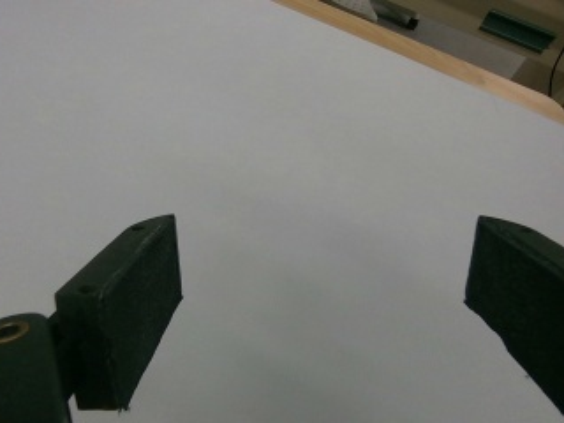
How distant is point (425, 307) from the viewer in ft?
0.581

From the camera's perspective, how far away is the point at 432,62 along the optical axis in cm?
38.9

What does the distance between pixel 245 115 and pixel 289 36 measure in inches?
4.71

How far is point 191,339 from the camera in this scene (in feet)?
0.481

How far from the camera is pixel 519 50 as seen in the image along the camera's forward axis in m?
1.099

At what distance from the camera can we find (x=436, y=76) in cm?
32.8

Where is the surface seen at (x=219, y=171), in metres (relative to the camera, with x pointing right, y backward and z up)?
(-0.033, -0.204, 0.021)

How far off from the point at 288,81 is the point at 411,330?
0.187m

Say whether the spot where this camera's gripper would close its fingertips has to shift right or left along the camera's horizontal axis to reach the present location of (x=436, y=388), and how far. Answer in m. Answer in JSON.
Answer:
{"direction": "right", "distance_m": 0.051}

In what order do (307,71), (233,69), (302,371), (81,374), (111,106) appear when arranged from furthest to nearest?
(307,71), (233,69), (111,106), (302,371), (81,374)

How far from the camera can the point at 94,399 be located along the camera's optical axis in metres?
0.069

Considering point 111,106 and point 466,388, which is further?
point 111,106

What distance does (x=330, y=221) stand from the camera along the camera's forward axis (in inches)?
7.82

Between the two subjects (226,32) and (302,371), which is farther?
(226,32)

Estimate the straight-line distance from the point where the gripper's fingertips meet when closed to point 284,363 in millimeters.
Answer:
64

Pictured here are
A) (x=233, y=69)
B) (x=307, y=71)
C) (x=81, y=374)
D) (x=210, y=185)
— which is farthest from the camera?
(x=307, y=71)

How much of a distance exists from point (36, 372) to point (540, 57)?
137.9cm

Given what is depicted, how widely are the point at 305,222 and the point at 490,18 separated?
3.926 ft

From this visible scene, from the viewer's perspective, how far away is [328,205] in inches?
8.09

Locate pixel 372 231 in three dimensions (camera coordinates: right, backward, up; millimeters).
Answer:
(48, -200, -11)

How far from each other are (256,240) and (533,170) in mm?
215

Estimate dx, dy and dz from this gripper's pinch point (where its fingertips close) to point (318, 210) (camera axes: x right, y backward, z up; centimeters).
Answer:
(0.8, -8.9, 0.7)

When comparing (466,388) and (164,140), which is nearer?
(466,388)

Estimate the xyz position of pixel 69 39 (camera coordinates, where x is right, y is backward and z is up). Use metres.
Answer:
(-0.138, -0.250, 0.112)

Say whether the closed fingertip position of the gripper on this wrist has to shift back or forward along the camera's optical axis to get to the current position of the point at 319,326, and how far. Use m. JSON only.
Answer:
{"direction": "forward", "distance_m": 0.048}

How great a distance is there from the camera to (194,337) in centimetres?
14.7

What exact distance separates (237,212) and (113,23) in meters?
0.186
